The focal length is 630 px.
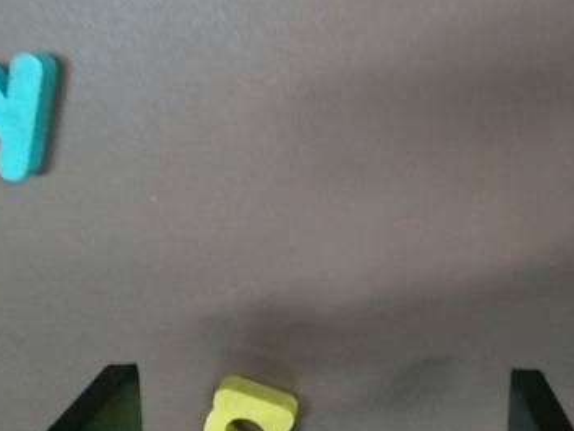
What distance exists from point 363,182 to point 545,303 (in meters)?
0.062

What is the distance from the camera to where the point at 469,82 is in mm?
158

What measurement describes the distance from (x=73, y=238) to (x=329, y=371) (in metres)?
0.084

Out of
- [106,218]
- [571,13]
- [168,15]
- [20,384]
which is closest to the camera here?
[571,13]

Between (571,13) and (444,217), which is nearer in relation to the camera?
(571,13)

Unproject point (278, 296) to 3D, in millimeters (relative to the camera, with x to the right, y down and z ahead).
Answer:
(-2, 23, 186)

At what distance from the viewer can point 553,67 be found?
0.153 metres

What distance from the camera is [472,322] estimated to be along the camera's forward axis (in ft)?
0.582

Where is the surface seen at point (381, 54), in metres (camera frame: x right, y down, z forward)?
(0.025, -0.042, 0.160)

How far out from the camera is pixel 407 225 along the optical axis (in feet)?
0.566

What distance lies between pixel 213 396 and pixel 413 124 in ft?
0.334

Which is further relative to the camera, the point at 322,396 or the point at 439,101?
the point at 322,396

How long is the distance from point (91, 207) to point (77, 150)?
0.055ft

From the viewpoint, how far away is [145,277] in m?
0.192

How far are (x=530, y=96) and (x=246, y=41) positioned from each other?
3.02 inches

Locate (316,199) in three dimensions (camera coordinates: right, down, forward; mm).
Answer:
(8, -5, 175)

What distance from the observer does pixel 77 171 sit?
18.7cm

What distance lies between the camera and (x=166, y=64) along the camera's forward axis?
17.2 centimetres

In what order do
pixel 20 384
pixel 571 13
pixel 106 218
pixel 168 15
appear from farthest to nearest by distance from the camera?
pixel 20 384
pixel 106 218
pixel 168 15
pixel 571 13

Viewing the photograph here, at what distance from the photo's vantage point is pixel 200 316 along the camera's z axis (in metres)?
0.193

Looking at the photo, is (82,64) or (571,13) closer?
(571,13)

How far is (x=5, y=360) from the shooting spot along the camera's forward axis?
20.9cm

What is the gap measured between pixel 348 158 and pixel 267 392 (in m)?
0.074
